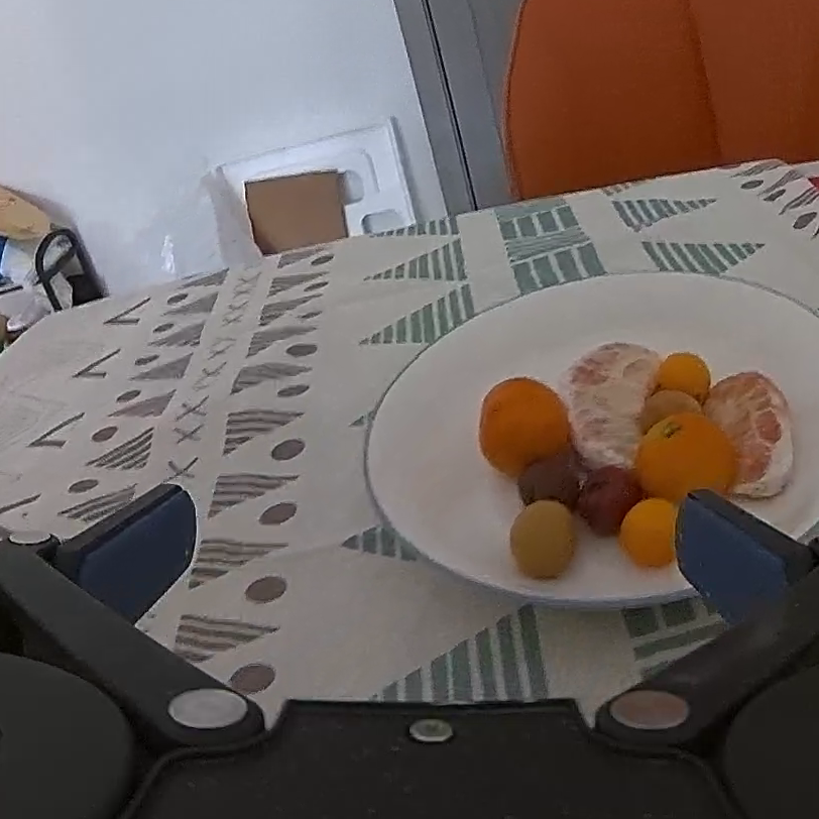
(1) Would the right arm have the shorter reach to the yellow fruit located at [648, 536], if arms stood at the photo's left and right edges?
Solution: yes
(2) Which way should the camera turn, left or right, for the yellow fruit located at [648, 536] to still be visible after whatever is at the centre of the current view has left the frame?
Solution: right
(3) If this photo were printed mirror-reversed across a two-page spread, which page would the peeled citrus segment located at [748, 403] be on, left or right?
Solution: left
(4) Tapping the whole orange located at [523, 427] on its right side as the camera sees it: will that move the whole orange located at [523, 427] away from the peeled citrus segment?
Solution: yes
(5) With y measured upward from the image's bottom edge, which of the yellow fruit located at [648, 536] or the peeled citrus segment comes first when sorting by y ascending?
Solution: the yellow fruit
